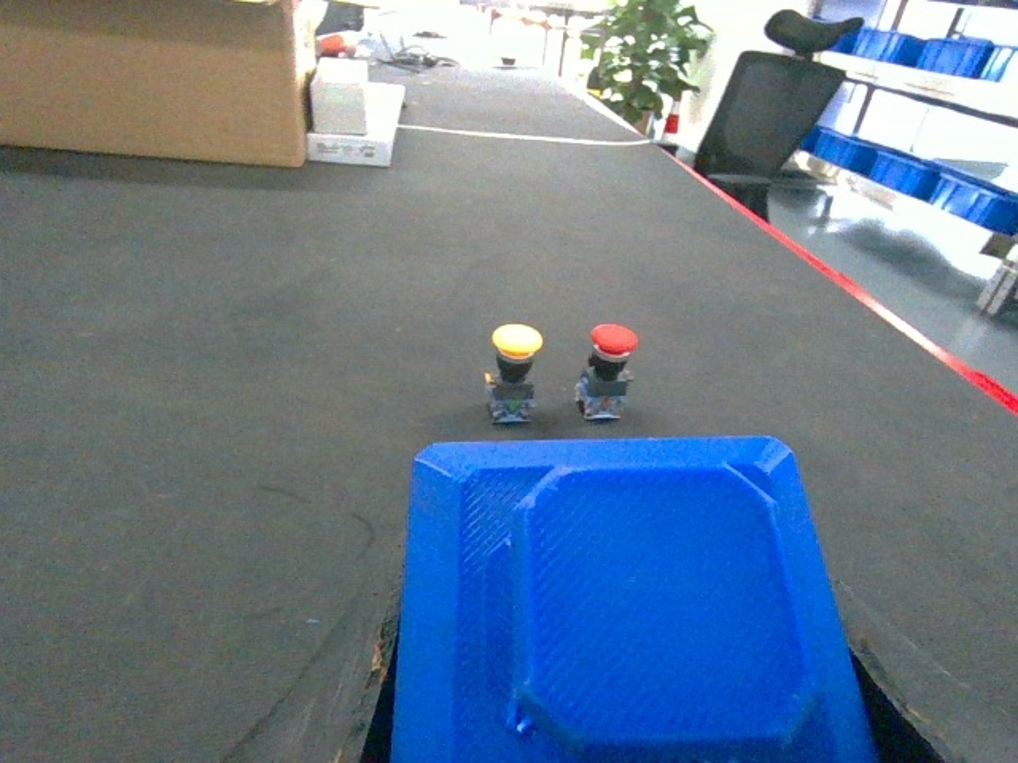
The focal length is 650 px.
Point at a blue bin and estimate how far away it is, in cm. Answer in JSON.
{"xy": [616, 600], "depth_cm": 6.6}
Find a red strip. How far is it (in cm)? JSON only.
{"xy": [951, 361], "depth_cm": 73.7}
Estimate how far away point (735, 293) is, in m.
0.84
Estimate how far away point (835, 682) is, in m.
0.07
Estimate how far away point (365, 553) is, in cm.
40.8
